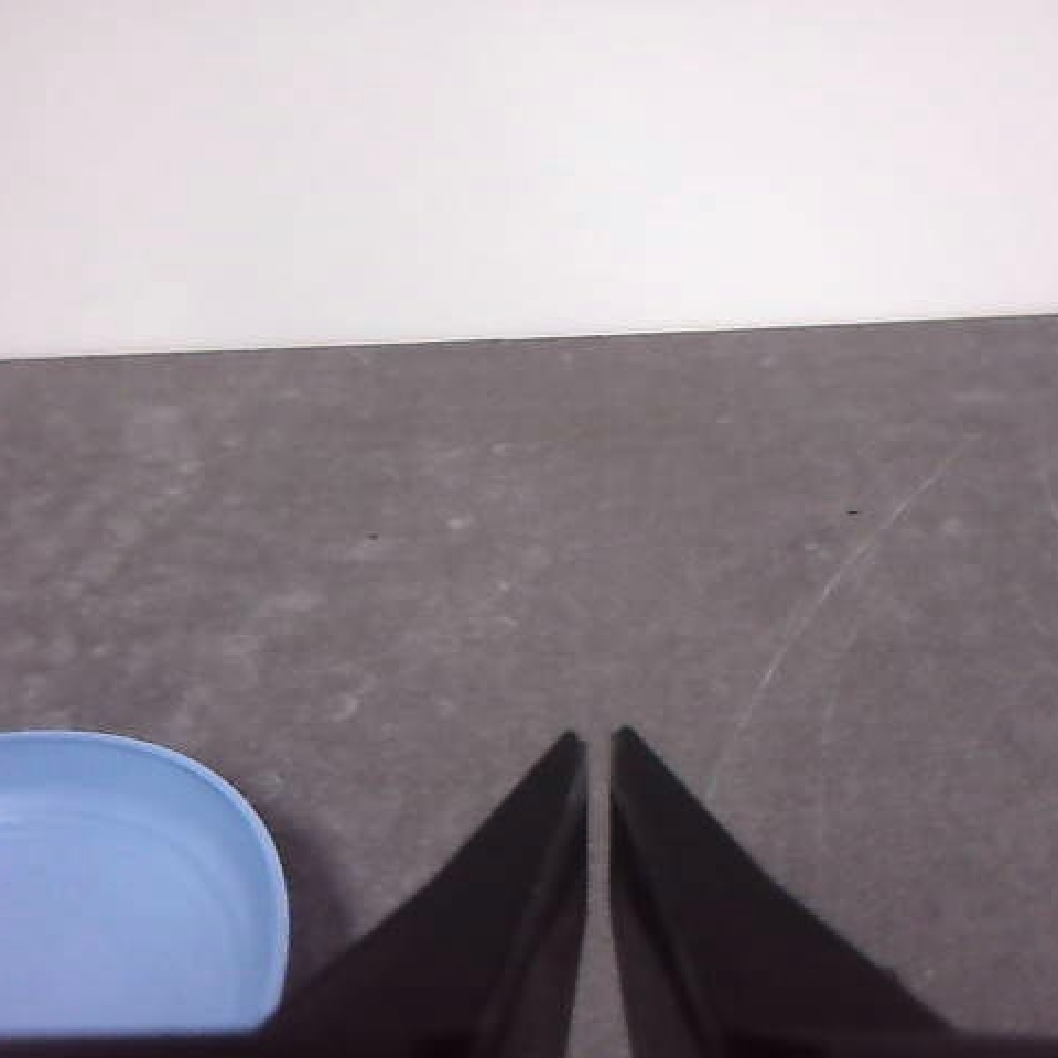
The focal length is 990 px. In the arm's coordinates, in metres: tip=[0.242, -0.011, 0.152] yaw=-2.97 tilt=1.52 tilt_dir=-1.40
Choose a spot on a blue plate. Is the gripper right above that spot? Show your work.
Blue plate: at (60, 884)
Where the gripper would land: below the picture
Offset right in the picture ≈ -0.165 m
Offset up in the picture ≈ 0.119 m
Picture right, in the arm's axes = (cos(yaw), sin(yaw)) = (cos(-2.97), sin(-2.97)) = (-0.985, -0.171)
Picture up, in the arm's axes = (-sin(yaw), cos(yaw)) = (0.171, -0.985)
Move = offset right × picture right + offset up × picture up = -0.165 × (-0.985, -0.171) + 0.119 × (0.171, -0.985) = (0.183, -0.089) m
New position = tip + move = (0.242, -0.011) + (0.183, -0.089) = (0.425, -0.100) m
Length of the move = √(0.183² + (-0.089)²) = 0.203 m
Lined up (within 0.02 m)? 0.203 ≥ 0.02, so no
